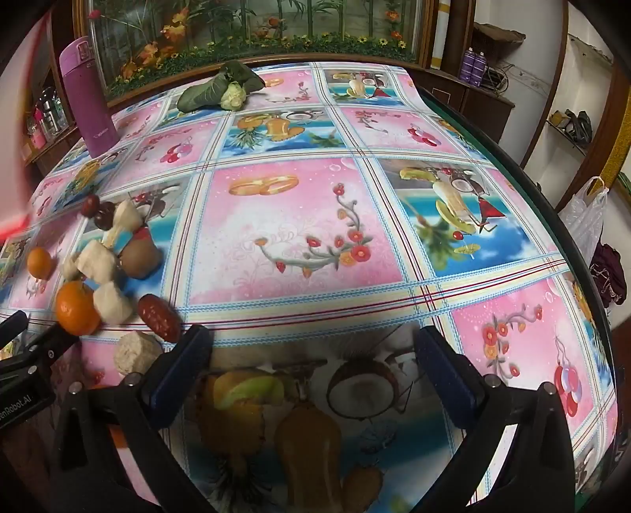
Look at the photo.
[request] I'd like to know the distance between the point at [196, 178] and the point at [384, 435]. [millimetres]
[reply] 226 mm
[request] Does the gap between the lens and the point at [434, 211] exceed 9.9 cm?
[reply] Yes
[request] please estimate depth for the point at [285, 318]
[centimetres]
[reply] 12 cm
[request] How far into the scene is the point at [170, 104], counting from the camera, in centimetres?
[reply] 32 cm
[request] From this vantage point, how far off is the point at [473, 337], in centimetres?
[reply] 11 cm
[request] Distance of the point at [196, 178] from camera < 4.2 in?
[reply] No
